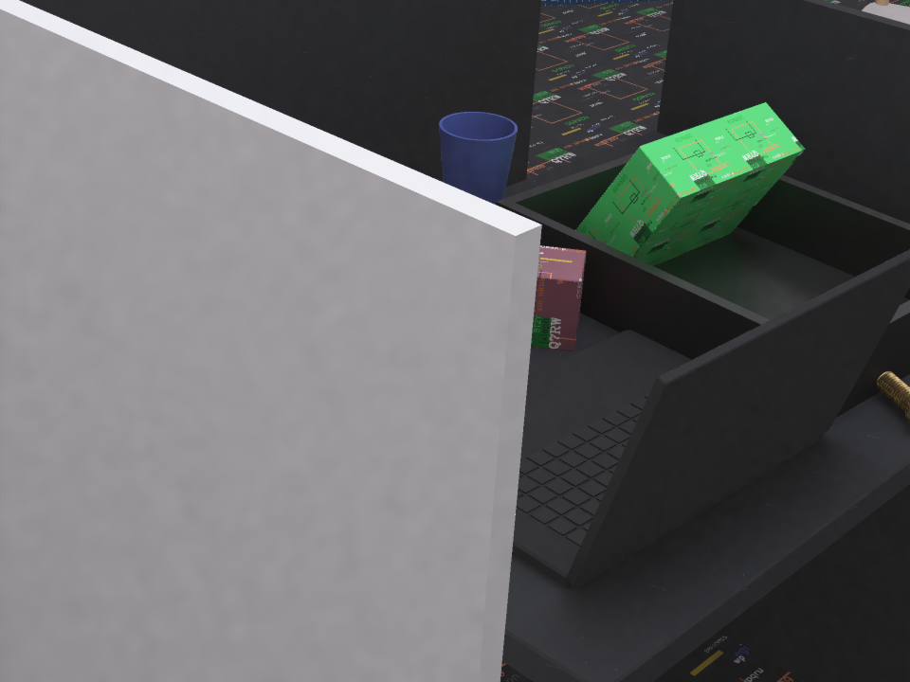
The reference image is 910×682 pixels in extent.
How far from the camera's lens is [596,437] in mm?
1312

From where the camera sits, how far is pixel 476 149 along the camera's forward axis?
5.341ft

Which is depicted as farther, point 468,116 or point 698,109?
point 698,109

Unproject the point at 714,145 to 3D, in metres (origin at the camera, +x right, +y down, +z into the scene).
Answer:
(0.257, -0.194, 1.543)

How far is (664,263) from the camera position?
163.2 centimetres

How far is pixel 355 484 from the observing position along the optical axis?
3.028ft

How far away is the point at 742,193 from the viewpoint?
1.60 m

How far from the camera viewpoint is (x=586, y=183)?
1643mm

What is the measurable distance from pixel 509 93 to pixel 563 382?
0.78m

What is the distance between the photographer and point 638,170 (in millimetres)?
1504

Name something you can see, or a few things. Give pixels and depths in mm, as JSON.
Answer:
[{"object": "cup", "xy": [477, 156], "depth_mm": 1633}]

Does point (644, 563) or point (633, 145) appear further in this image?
point (633, 145)

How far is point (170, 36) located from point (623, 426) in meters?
0.66

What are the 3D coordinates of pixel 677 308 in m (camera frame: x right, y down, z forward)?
(0.205, -0.030, 1.437)

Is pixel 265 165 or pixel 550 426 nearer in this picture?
pixel 265 165

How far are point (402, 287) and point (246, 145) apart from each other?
134 millimetres

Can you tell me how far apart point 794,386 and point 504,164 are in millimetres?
544

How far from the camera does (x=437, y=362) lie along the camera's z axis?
0.83 metres
